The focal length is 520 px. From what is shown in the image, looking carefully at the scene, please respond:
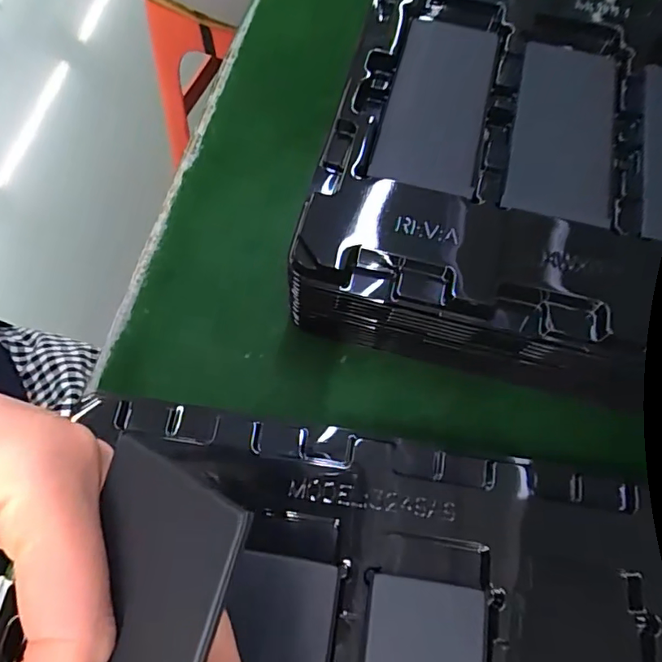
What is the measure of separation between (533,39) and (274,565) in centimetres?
28.9

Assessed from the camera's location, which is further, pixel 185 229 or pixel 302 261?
pixel 185 229

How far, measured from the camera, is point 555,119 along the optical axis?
0.255 metres

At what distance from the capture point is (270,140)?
31.6cm

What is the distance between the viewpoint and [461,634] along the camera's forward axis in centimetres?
21.2

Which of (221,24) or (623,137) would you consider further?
(221,24)

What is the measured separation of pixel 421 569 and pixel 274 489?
0.070 metres

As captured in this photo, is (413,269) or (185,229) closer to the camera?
(413,269)

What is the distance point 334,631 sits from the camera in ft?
0.692

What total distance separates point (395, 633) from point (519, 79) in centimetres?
26.3

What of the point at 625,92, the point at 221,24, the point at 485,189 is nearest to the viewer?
the point at 485,189

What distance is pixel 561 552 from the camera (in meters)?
0.219

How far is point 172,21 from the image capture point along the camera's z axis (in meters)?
0.799

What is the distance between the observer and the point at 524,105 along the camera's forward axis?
25.9 centimetres

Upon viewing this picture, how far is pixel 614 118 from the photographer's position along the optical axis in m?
0.258

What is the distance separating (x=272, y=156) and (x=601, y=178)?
0.179 m

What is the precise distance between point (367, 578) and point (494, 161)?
0.194 meters

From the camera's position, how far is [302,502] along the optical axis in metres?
0.222

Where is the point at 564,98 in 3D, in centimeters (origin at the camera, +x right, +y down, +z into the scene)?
(11.6, -11.5, 26.0)

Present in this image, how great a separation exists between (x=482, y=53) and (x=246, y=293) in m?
0.175

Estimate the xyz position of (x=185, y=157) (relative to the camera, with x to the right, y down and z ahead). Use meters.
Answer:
(-0.089, -0.105, 0.317)

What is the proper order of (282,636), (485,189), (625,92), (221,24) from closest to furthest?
(282,636), (485,189), (625,92), (221,24)

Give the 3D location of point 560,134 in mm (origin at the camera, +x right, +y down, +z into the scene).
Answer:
(110, -94, 251)
